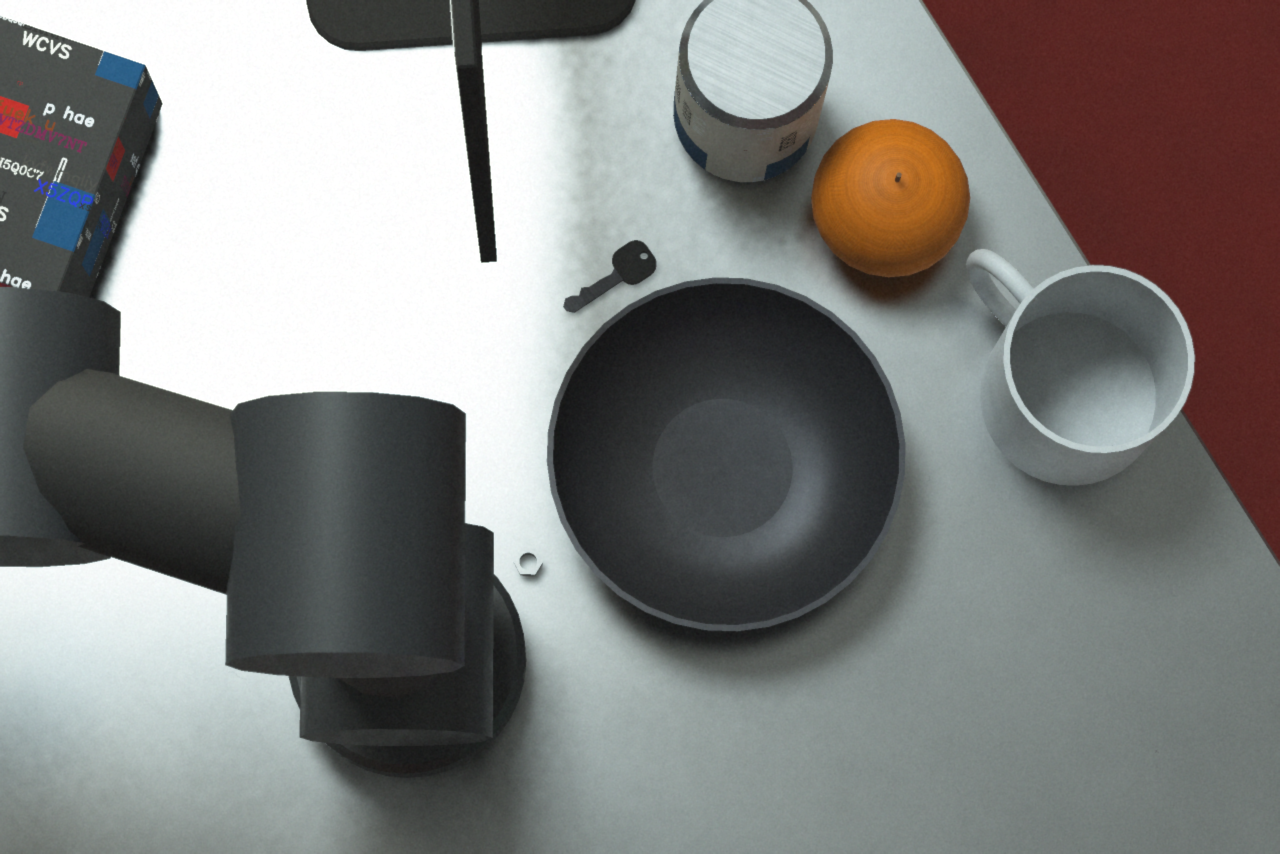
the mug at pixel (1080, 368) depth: 6 feet
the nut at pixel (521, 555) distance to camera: 6 feet
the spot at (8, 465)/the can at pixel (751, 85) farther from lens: the can at pixel (751, 85)
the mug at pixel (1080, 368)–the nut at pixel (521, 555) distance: 1 foot
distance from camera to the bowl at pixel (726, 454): 6 feet
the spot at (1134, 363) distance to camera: 6 feet
